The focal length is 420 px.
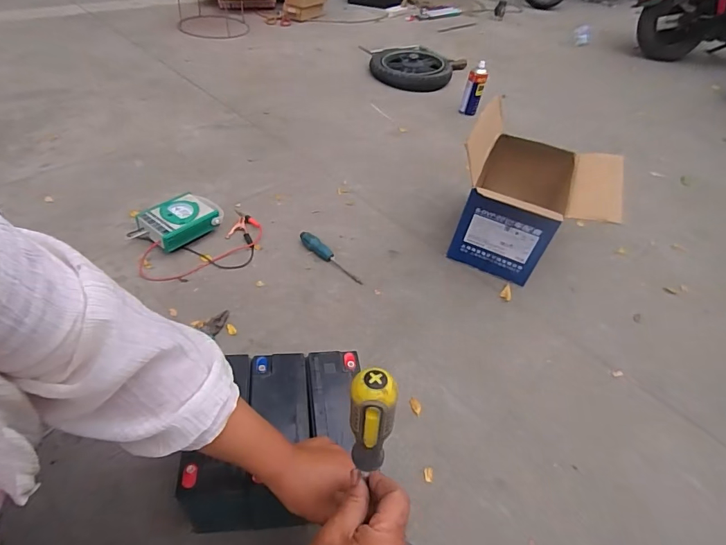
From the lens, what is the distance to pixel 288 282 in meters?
0.923

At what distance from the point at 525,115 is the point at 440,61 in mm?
474

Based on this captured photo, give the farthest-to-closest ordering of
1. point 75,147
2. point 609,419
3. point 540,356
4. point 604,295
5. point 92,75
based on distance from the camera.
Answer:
point 92,75, point 75,147, point 604,295, point 540,356, point 609,419

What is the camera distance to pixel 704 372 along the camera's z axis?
909mm

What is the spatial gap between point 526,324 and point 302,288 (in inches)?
19.37

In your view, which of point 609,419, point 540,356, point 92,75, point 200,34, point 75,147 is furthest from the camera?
point 200,34

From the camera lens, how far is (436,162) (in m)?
1.370

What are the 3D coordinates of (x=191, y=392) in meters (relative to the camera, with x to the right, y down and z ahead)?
(-0.146, 0.102, 0.352)

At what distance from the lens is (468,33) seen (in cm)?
254.9

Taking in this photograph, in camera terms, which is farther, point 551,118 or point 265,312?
point 551,118

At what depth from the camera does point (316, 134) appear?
4.649 ft

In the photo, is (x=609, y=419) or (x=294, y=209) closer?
(x=609, y=419)

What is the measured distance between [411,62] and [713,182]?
1226 millimetres

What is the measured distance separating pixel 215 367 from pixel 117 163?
104.6 cm

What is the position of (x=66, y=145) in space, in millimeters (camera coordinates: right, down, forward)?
(-882, -375, 1209)

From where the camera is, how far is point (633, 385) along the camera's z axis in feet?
2.829

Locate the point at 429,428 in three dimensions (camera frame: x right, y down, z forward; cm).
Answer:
(11.2, 26.4, 72.9)

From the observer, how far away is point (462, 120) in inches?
64.09

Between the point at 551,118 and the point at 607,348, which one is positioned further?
the point at 551,118

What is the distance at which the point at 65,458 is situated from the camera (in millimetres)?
616

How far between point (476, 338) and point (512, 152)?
48.3 centimetres

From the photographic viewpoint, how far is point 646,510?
694mm

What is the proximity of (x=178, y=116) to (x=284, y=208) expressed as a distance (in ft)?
1.967
